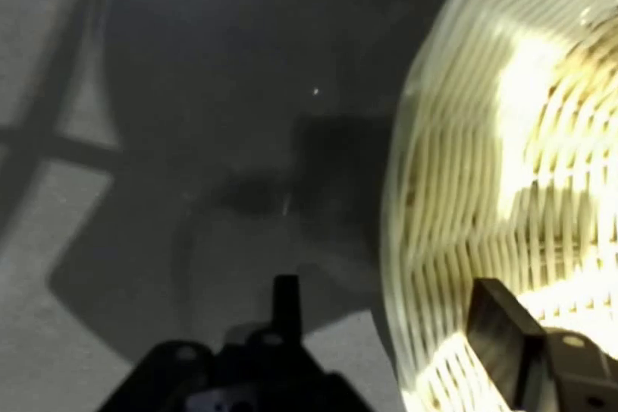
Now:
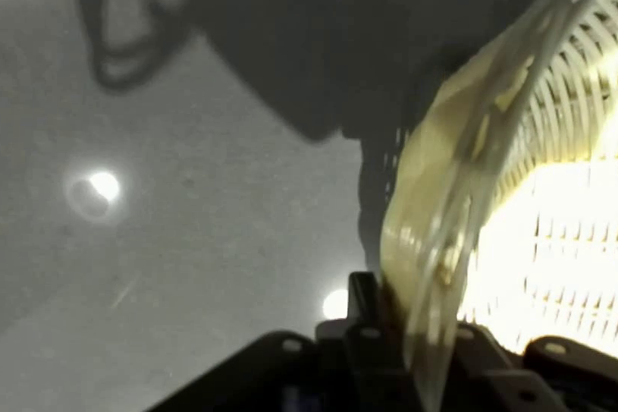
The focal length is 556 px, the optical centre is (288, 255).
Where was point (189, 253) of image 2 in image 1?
out of view
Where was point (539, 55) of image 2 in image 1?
moved
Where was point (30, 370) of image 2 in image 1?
out of view
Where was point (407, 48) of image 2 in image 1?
[378, 142]
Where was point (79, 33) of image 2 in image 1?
out of view
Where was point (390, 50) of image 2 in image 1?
[355, 142]
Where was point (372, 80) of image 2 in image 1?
[328, 181]
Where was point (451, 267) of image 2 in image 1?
moved
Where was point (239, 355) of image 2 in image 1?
on the gripper
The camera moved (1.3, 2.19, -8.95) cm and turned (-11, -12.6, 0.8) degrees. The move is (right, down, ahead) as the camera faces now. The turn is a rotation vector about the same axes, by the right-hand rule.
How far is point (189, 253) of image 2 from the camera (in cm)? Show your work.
Match in image 1: out of view, so can't triangulate
Depth by eye: about 34.1 cm
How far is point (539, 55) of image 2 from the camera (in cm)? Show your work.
Match in image 1: it moved, so can't triangulate
Depth by eye: about 11.0 cm
